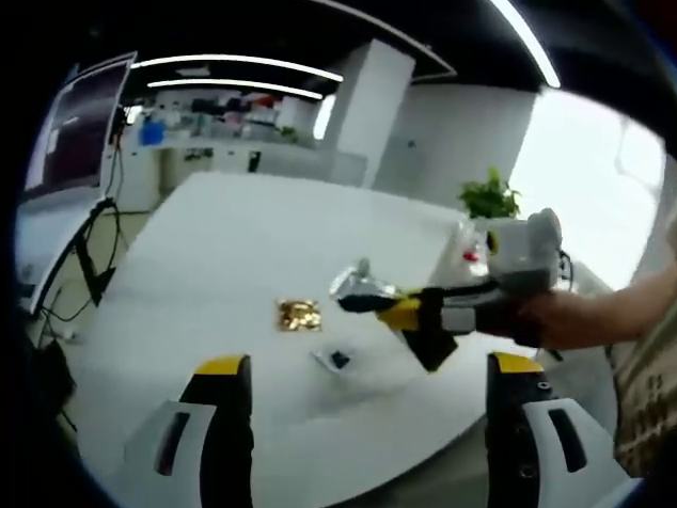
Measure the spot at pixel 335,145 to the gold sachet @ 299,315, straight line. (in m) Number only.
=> 2.65
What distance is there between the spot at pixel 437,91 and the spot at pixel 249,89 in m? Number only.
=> 3.75
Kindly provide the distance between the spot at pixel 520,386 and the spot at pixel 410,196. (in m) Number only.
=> 3.31
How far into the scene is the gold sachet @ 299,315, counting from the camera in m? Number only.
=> 0.32
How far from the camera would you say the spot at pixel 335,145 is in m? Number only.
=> 2.56
